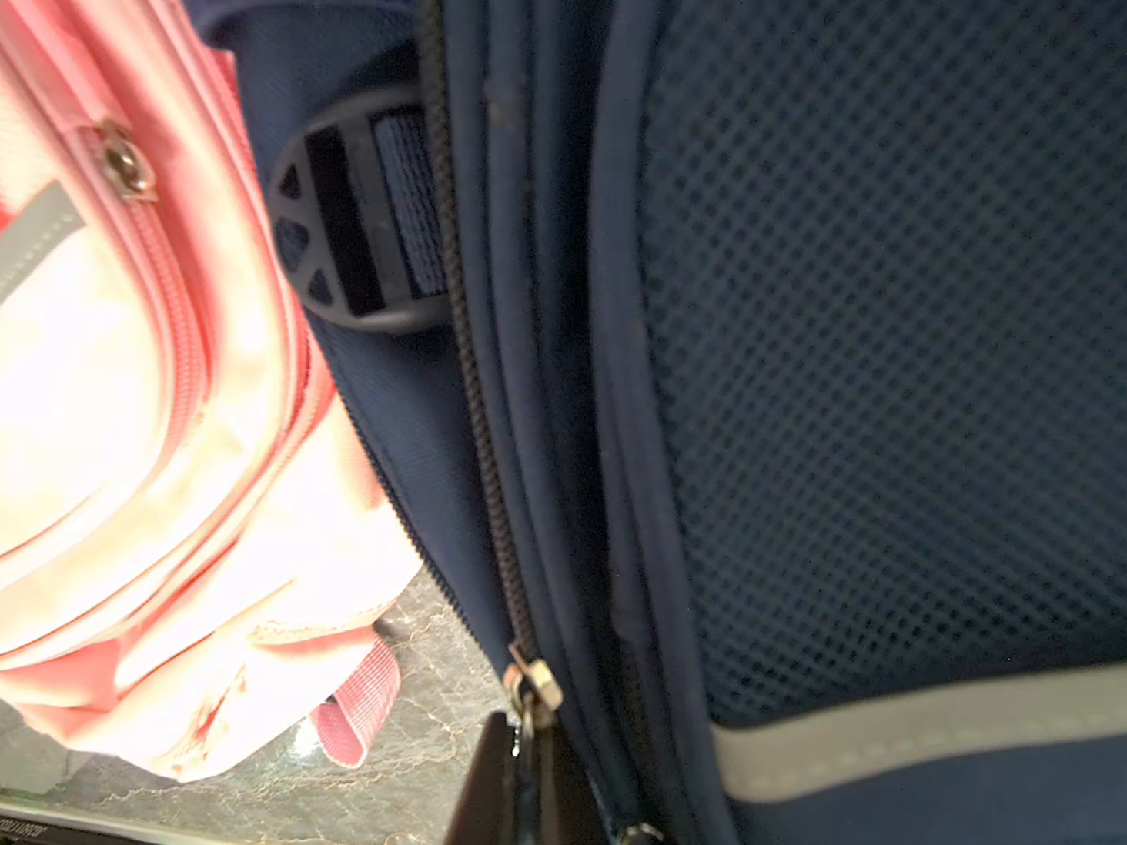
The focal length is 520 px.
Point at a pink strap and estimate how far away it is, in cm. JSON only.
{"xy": [350, 719], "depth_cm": 19.3}
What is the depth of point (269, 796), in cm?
26.8
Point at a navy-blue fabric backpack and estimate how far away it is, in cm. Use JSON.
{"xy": [884, 213], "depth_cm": 5.7}
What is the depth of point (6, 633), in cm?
17.6
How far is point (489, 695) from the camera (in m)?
0.201
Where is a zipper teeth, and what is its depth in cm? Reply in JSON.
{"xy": [478, 425], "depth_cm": 8.2}
